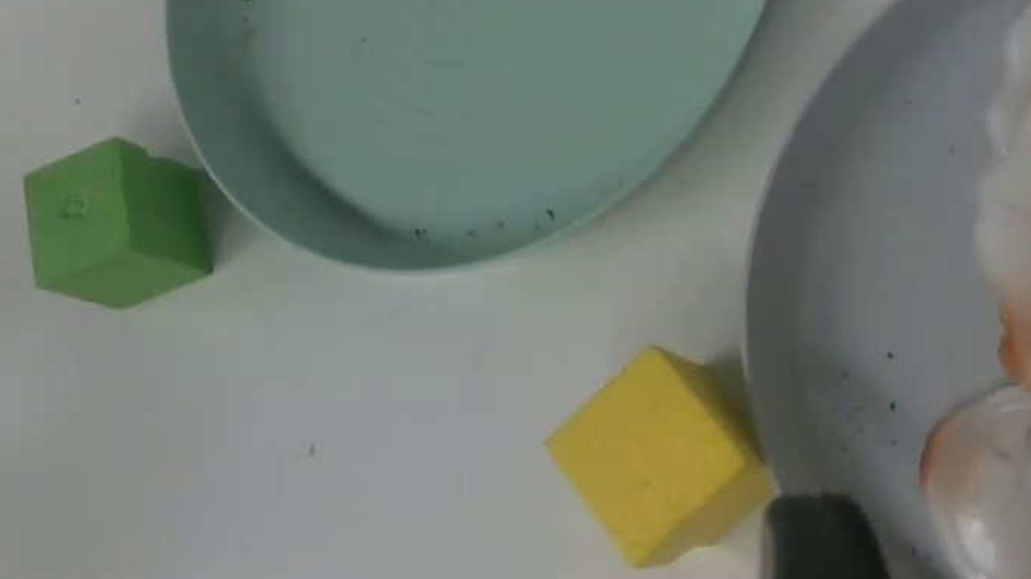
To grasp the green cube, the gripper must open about 47mm.
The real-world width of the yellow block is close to 37mm.
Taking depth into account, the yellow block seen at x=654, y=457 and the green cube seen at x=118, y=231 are 166mm apart.
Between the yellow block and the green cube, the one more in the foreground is the yellow block.
